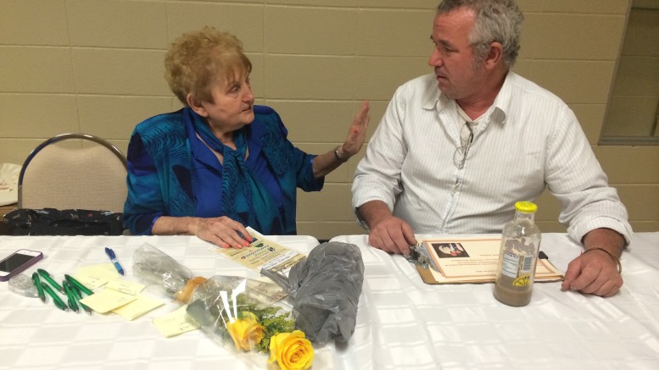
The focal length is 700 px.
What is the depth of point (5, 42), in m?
2.22
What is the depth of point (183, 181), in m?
1.59
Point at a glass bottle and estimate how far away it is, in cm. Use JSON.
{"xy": [518, 256], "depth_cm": 117.0}
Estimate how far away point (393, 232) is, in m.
1.39
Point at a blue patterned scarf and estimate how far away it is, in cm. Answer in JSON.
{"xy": [241, 183], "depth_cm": 164.7}
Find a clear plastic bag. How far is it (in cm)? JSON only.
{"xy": [240, 312], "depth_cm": 110.3}
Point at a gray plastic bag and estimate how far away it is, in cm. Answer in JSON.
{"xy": [325, 291], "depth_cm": 113.4}
